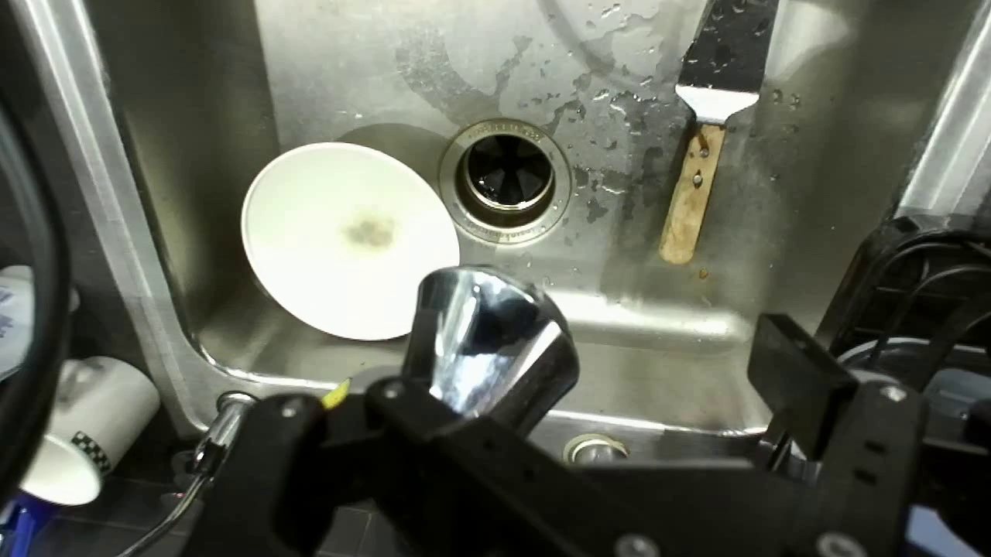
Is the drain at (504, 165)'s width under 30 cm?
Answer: Yes.
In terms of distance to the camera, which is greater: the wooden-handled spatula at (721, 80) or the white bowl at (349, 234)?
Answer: The white bowl is further.
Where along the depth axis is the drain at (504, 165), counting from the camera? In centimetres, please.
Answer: The drain at (504, 165) sits about 49.9 cm away.
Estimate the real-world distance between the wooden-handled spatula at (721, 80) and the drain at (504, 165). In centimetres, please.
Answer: That's roughly 18.4 cm.
